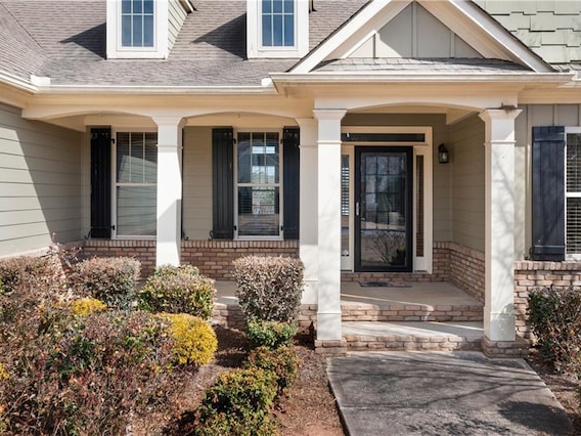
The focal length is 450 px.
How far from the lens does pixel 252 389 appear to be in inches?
133

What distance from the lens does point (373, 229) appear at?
8180mm

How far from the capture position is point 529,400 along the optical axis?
415 cm

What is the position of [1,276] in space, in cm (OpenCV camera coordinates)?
(-336, 68, 528)

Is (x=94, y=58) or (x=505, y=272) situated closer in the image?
(x=505, y=272)

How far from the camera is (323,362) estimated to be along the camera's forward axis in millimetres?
5057

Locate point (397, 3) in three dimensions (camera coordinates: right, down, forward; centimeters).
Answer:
(126, -252, 526)

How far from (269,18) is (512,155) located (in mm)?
4771

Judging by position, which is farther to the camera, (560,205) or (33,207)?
(33,207)

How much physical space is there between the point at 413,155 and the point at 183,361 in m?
5.64

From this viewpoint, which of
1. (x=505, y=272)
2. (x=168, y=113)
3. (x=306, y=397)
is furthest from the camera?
(x=168, y=113)

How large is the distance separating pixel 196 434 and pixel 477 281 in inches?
187

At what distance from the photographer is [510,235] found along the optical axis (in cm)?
528

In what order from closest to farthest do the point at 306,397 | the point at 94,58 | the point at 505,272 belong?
the point at 306,397, the point at 505,272, the point at 94,58

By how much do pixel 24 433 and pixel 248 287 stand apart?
2.80m

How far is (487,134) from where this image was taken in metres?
5.39

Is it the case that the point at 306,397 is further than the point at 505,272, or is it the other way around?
the point at 505,272

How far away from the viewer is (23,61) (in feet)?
21.9

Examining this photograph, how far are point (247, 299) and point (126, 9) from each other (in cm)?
557

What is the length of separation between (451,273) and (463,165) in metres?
1.94

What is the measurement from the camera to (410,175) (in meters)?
8.08

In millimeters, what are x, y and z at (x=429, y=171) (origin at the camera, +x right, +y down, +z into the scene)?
(2445, -820, 7888)

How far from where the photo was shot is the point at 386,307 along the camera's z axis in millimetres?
6183
